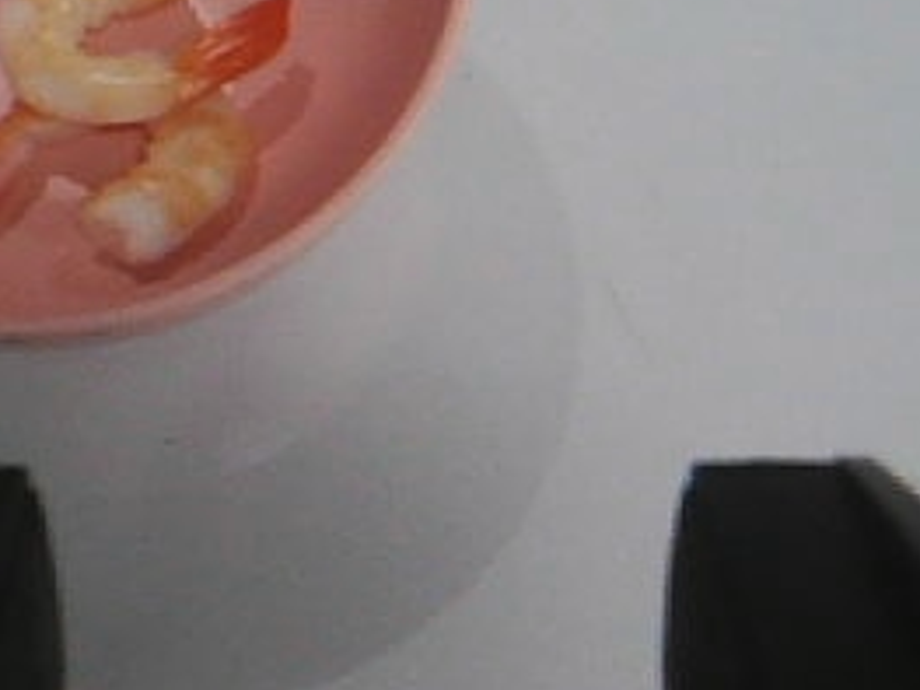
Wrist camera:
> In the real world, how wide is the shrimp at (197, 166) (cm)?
~1.7 centimeters
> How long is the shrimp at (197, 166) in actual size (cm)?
~3.3 centimeters
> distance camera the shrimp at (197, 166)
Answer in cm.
~29.3 centimeters
